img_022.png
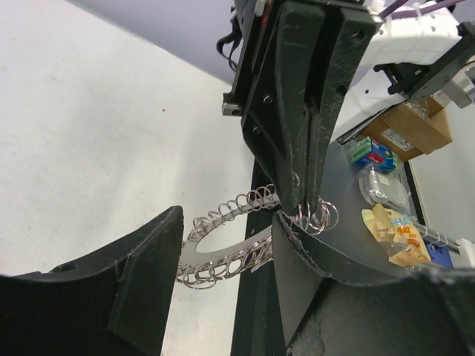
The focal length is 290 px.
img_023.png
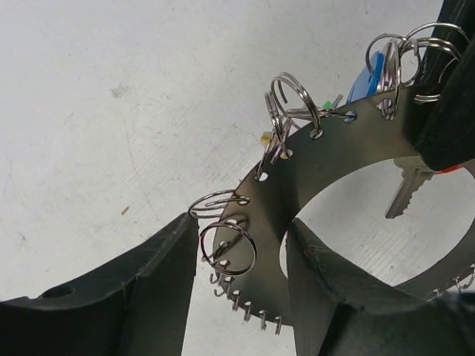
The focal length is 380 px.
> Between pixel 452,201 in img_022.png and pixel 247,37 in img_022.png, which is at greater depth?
pixel 452,201 in img_022.png
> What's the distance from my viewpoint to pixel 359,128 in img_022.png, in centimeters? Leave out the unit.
88.1
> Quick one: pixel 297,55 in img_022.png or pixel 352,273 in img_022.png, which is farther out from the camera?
pixel 297,55 in img_022.png
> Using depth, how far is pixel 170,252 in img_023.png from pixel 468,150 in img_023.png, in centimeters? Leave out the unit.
9.2
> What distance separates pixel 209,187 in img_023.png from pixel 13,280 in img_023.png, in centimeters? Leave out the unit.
24.6
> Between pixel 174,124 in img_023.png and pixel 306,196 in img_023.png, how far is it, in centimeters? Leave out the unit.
29.1
